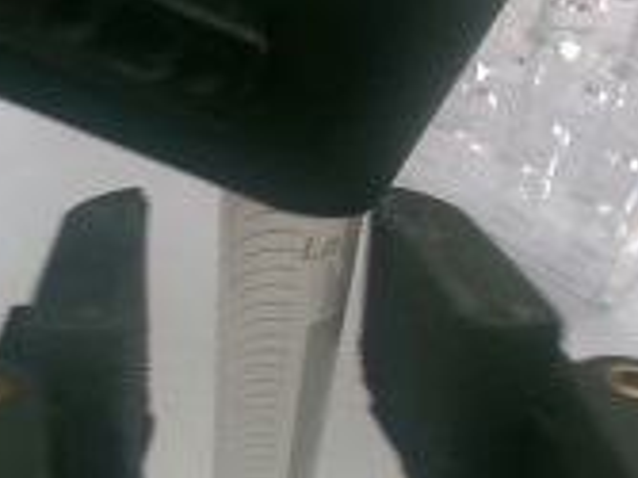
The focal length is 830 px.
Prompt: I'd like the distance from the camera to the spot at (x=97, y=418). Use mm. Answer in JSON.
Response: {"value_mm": 75}

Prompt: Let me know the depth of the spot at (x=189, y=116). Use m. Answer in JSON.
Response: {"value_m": 0.068}

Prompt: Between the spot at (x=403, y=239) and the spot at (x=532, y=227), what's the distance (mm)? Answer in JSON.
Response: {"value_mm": 170}

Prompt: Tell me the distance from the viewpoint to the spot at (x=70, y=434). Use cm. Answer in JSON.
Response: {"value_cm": 7.5}

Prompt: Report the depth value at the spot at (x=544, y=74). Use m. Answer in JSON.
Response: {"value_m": 0.227}

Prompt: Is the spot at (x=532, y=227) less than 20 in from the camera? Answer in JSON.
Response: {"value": true}

